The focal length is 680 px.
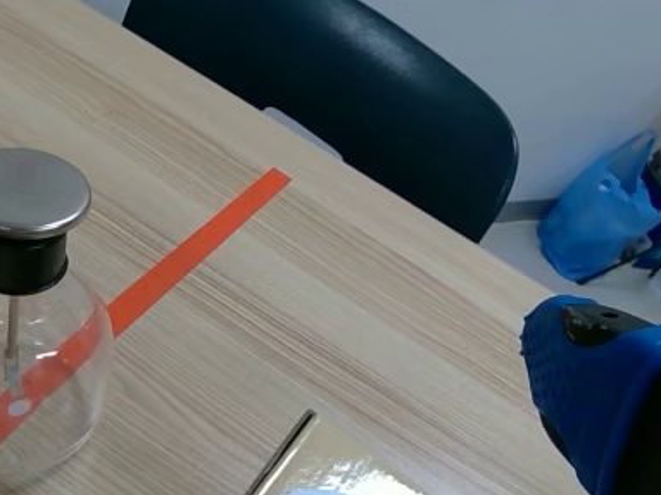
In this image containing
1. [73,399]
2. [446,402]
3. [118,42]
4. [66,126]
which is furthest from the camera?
[118,42]

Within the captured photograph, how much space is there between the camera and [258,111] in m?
0.643

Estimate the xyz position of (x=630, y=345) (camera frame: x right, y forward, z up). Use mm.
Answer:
(39, 88, -13)

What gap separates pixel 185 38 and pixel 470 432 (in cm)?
48.0

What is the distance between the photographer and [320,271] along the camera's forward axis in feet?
1.698

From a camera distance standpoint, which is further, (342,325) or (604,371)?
(342,325)

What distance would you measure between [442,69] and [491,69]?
86.3 cm

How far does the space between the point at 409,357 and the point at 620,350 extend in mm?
402

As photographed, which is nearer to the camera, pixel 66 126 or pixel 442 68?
pixel 66 126

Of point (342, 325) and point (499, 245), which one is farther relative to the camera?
point (499, 245)

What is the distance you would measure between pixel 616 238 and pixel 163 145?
1.635 meters

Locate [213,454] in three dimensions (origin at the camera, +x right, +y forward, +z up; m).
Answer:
(-0.068, 0.382, -0.120)

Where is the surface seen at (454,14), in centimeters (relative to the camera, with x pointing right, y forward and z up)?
(23.5, 132.3, 44.1)

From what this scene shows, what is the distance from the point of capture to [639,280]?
210.3cm

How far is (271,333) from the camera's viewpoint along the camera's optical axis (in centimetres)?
46.0

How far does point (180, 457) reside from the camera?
37.4cm

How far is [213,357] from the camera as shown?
1.409 ft

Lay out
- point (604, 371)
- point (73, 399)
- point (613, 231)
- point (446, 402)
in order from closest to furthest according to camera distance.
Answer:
point (604, 371), point (73, 399), point (446, 402), point (613, 231)

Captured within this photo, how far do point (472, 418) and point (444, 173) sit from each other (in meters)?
0.257

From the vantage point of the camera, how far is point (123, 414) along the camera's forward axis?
38.0 cm

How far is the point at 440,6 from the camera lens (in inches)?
50.92

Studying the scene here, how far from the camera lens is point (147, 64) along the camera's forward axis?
63.6 centimetres

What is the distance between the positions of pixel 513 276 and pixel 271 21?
33.9 centimetres
